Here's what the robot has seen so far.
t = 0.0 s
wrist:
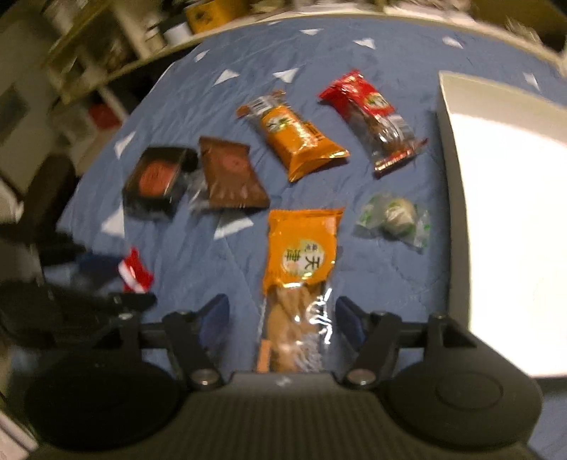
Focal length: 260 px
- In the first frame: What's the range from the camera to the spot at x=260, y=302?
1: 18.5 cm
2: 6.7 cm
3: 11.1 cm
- 1
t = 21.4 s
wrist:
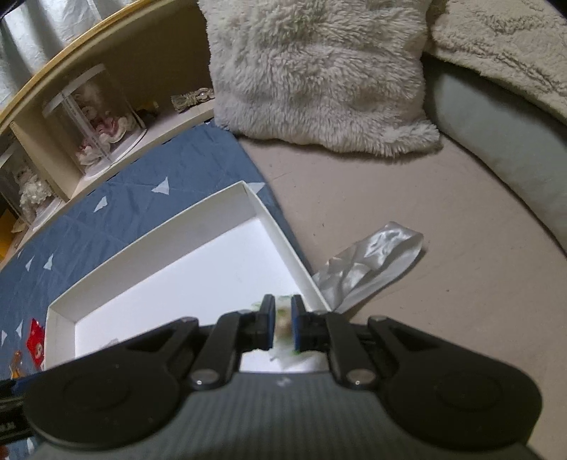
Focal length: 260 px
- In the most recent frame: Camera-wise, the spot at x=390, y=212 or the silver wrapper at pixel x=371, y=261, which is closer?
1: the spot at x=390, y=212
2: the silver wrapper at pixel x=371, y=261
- 2
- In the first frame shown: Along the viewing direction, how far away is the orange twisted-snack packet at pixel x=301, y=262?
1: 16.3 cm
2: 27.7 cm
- 1
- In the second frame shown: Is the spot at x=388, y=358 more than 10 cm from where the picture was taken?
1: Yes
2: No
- 2
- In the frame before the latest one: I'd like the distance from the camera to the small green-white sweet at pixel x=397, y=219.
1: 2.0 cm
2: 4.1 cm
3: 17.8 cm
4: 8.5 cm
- 3
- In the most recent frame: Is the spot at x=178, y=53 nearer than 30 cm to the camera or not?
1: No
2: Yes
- 1
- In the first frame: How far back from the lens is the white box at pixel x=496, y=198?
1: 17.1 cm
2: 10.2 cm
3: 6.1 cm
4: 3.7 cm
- 1
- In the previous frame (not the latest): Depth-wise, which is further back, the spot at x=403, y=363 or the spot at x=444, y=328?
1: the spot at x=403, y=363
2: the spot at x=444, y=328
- 1
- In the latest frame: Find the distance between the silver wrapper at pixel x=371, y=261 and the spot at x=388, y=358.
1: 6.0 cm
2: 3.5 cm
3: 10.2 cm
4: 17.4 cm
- 4
